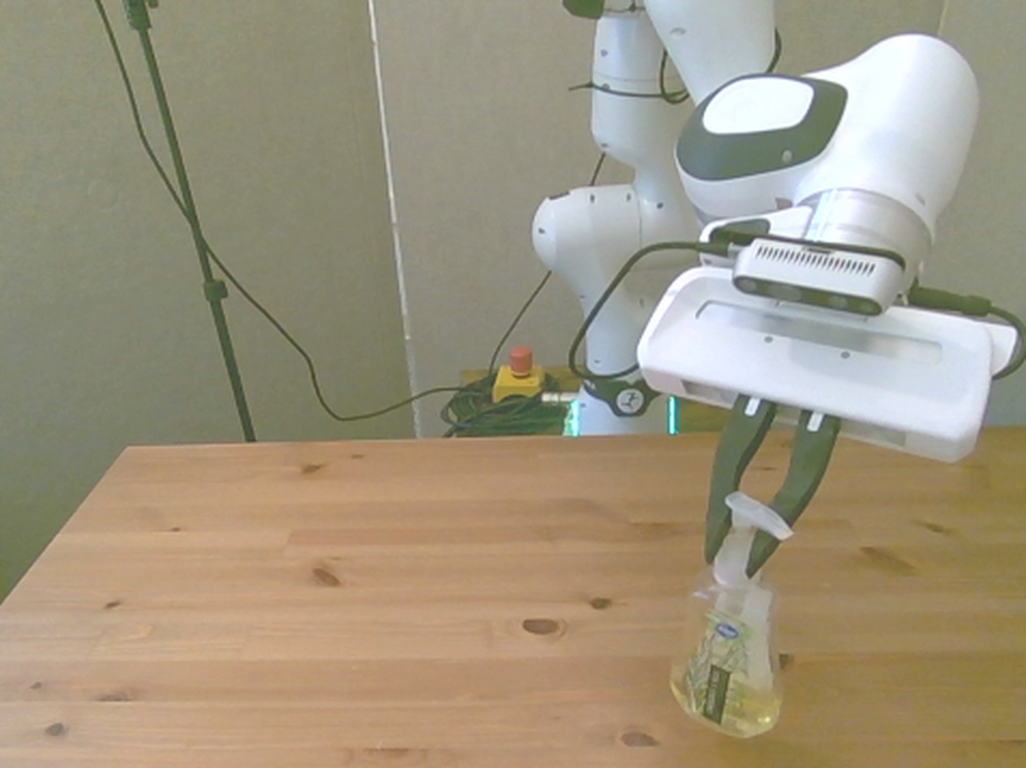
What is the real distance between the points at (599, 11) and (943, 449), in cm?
61.1
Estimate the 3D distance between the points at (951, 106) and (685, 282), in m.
0.18
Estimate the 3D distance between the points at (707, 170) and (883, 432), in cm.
20.2
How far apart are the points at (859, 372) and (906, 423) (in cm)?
4.0
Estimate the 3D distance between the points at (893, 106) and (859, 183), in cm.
5.4
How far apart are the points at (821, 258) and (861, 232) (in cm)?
2.6
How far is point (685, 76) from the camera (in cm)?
69.7
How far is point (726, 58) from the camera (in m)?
0.68
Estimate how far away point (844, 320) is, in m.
0.49
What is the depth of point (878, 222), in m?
0.48
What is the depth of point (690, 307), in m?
0.53
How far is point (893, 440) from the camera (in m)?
0.48
